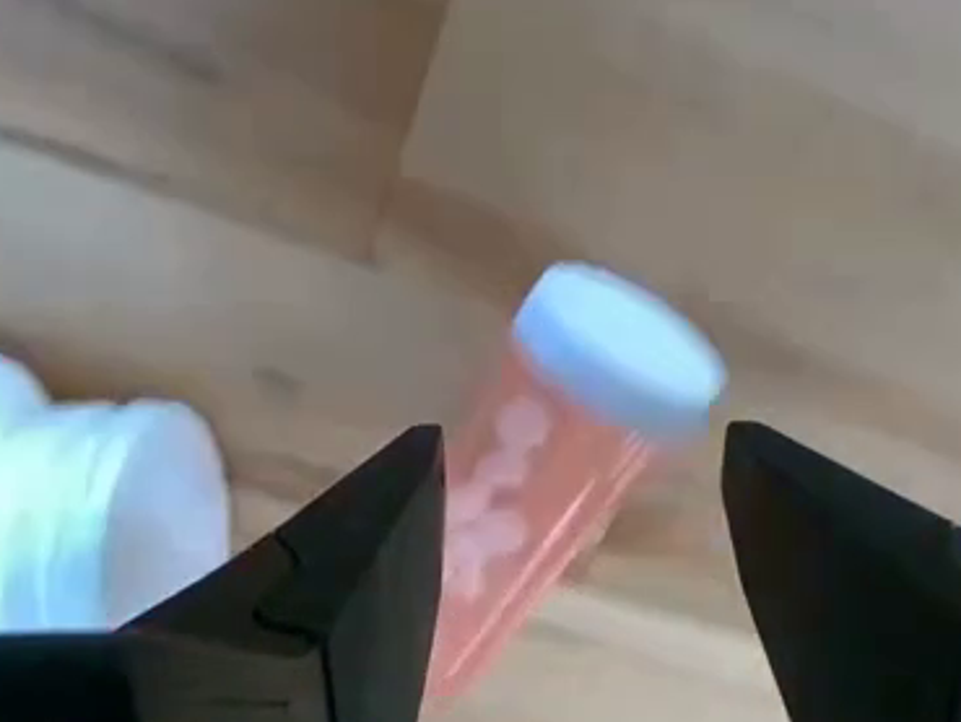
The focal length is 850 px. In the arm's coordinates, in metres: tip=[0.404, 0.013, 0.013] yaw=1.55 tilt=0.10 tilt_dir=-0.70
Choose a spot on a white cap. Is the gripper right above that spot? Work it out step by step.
White cap: at (619, 344)
Spot straight below the gripper: (597, 395)
Gap right in the picture ≈ 0.003 m
Gap up in the picture ≈ 0.008 m
Picture right, in the arm's axes = (cos(yaw), sin(yaw)) = (cos(1.55), sin(1.55)) = (0.021, 1.000)
Picture up, in the arm's axes = (-sin(yaw), cos(yaw)) = (-1.000, 0.021)
Move = gap right × picture right + gap up × picture up = 0.003 × (0.021, 1.000) + 0.008 × (-1.000, 0.021) = (-0.008, 0.003) m
New position = tip + move = (0.404, 0.013) + (-0.008, 0.003) = (0.396, 0.016) m
Distance to move = √((-0.008)² + 0.003²) = 0.009 m
Lined up (within 0.02 m)? 0.009 < 0.02, so yes
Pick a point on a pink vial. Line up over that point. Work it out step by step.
Pink vial: at (541, 492)
Spot straight below the gripper: (597, 395)
Gap right in the picture ≈ -0.008 m
Gap up in the picture ≈ -0.017 m
Picture right, in the arm's axes = (cos(yaw), sin(yaw)) = (cos(1.55), sin(1.55)) = (0.021, 1.000)
Picture up, in the arm's axes = (-sin(yaw), cos(yaw)) = (-1.000, 0.021)
Move = gap right × picture right + gap up × picture up = -0.008 × (0.021, 1.000) + (-0.017) × (-1.000, 0.021) = (0.017, -0.008) m
New position = tip + move = (0.404, 0.013) + (0.017, -0.008) = (0.421, 0.005) m
Distance to move = √(0.017² + (-0.008)²) = 0.019 m
Lined up before the move (within 0.02 m)? 0.019 < 0.02, so yes
